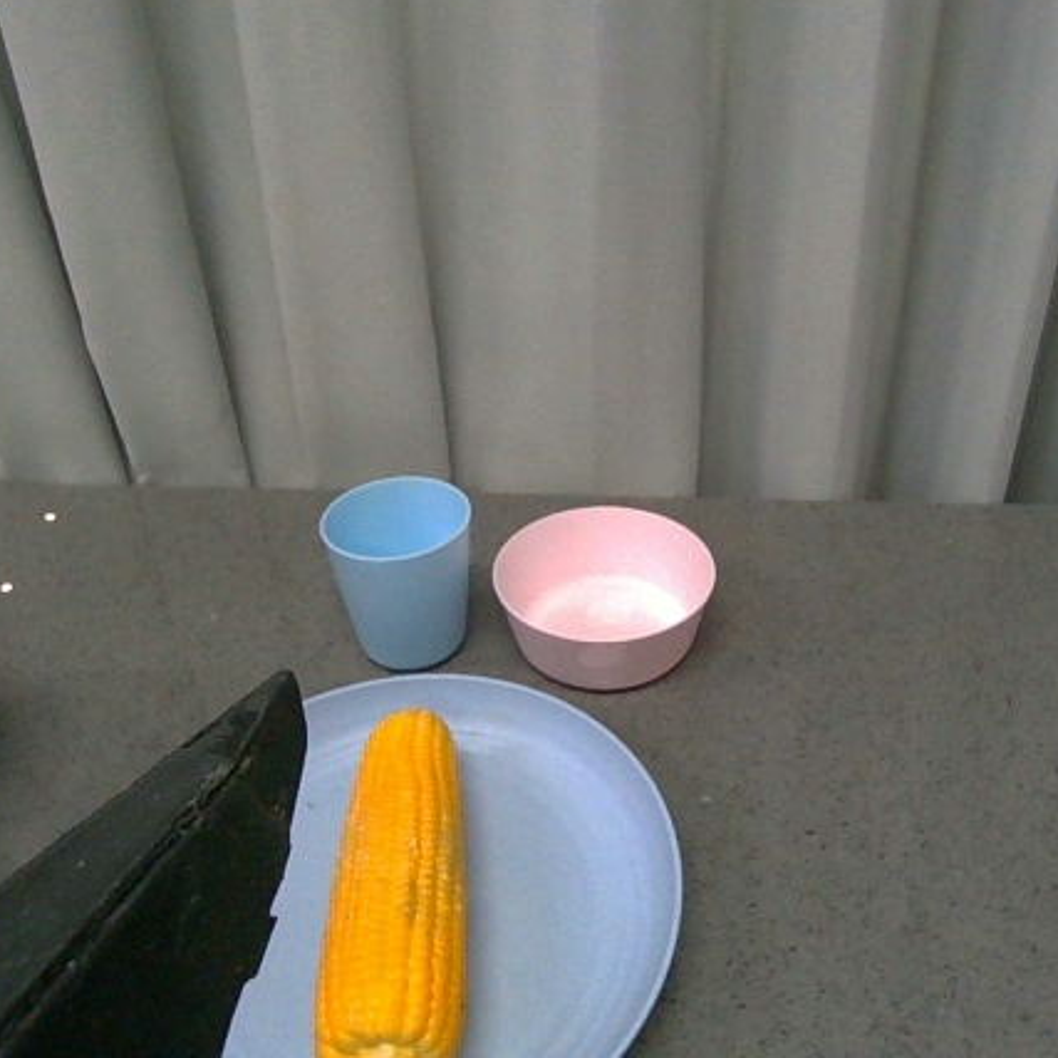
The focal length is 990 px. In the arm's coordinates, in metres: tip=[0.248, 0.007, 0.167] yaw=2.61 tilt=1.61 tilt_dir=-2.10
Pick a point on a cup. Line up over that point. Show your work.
Cup: pixel (397, 571)
Going straight down, the gripper lands: below the picture
Error right in the picture ≈ -0.120 m
Error up in the picture ≈ 0.328 m
Picture right, in the arm's axes = (cos(yaw), sin(yaw)) = (cos(2.61), sin(2.61)) = (-0.862, 0.507)
Picture up, in the arm's axes = (-sin(yaw), cos(yaw)) = (-0.507, -0.862)
Move = error right × picture right + error up × picture up = -0.120 × (-0.862, 0.507) + 0.328 × (-0.507, -0.862) = (-0.063, -0.344) m
Goal = tip + move = (0.248, 0.007) + (-0.063, -0.344) = (0.185, -0.337) m
Distance to move = √((-0.063)² + (-0.344)²) = 0.350 m
Lined up before moving (within 0.02 m)? 0.350 ≥ 0.02, so no
